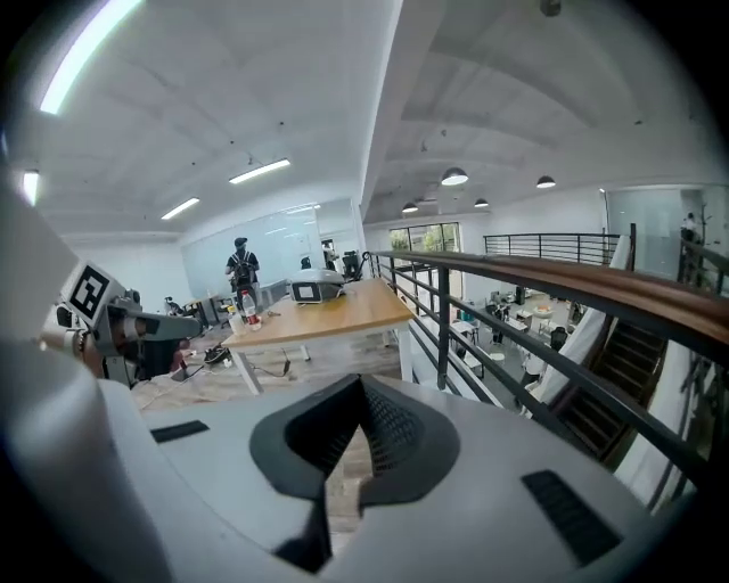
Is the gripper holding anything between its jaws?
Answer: No, it's empty.
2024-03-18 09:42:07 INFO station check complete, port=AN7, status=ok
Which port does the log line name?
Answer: AN7
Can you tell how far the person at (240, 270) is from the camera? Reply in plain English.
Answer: The photo places the person at (240, 270) at a depth of 2.64 m.
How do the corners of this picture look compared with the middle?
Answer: The corners fall away to black, while the middle is bright and fairly clear.
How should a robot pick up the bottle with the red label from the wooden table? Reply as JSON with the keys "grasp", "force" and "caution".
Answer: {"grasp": "close the jaws around the sides of the body", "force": "gentle", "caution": "keep it upright and avoid knocking the things beside it"}
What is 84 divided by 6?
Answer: 14
